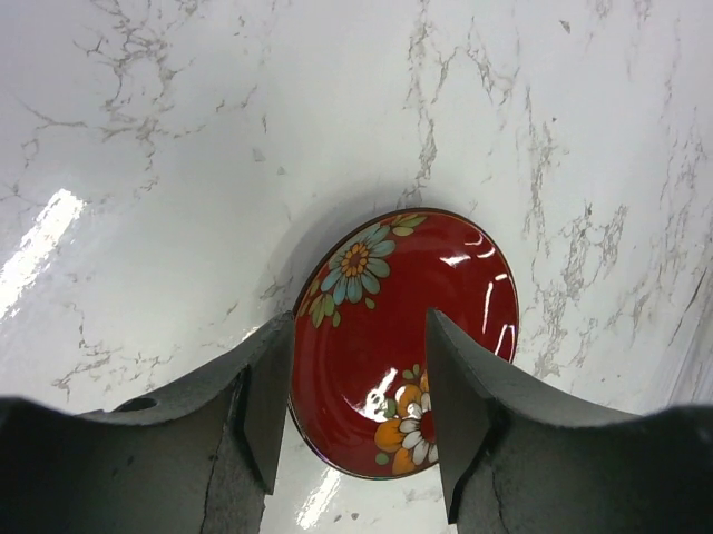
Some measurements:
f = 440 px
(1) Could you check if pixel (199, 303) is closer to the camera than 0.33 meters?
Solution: Yes
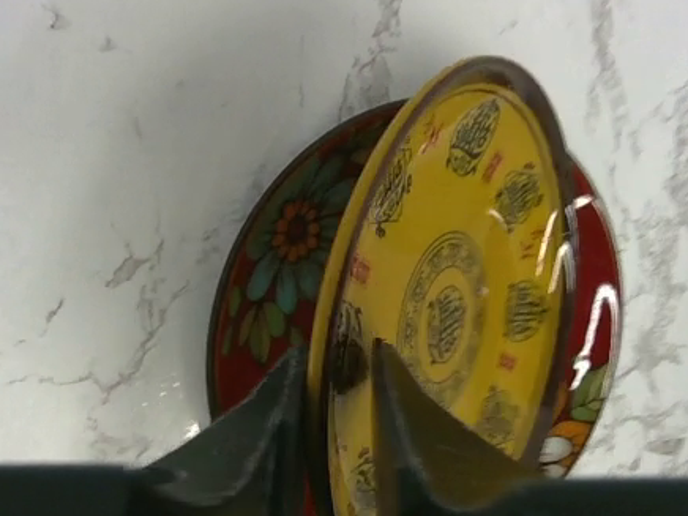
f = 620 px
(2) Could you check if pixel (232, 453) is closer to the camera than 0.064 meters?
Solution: No
